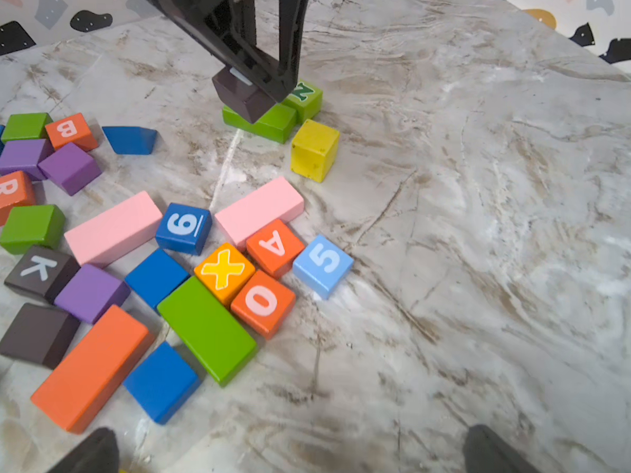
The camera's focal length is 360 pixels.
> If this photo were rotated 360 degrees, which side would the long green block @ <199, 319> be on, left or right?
left
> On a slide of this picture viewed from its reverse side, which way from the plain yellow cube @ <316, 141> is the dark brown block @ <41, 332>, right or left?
right
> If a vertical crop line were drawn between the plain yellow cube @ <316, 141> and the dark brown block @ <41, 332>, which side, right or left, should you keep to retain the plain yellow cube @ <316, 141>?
right
